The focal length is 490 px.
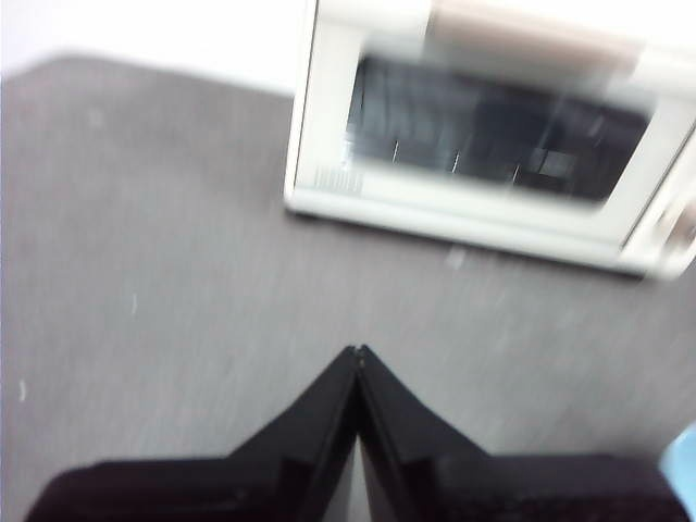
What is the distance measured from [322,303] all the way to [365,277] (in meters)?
0.052

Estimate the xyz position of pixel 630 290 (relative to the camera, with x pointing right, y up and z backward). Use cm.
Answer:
(25.5, -2.7, -46.2)

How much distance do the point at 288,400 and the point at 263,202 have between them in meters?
0.224

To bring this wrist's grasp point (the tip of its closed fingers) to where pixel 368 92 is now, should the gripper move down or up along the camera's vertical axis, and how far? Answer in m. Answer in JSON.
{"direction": "up", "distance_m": 0.151}

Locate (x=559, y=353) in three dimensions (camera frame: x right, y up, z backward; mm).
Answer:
(150, -68, -367)

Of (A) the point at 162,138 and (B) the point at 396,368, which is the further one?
(A) the point at 162,138

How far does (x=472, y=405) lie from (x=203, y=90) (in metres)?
0.545

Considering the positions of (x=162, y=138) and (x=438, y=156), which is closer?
(x=438, y=156)

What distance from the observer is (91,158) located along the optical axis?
1.515 ft

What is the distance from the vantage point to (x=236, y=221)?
423 millimetres

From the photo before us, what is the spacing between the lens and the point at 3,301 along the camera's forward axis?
0.990 feet

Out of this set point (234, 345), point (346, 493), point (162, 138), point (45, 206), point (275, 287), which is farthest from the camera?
point (162, 138)

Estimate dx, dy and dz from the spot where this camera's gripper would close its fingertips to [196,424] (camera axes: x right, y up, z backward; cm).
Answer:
(-8.5, -5.6, -13.7)

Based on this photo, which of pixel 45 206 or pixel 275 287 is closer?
pixel 275 287

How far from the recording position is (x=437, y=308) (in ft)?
1.255

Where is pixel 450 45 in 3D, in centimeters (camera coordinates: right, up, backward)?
(6.4, 14.6, -33.4)

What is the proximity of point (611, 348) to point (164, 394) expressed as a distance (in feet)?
1.060

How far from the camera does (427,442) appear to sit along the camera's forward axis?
0.082 metres

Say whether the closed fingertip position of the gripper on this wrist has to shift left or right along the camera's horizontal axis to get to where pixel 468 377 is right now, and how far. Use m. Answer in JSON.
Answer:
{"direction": "right", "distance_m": 0.073}

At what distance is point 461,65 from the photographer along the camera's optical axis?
13.51 inches

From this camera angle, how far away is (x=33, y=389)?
258 millimetres

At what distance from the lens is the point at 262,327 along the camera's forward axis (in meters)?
0.327

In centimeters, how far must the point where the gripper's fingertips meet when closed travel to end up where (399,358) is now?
21.1

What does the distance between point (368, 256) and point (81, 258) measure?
0.215 metres

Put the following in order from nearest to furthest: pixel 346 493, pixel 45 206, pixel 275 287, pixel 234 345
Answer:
pixel 346 493 < pixel 234 345 < pixel 275 287 < pixel 45 206

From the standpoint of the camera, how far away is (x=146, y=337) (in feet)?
0.988

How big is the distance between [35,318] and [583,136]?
1.281ft
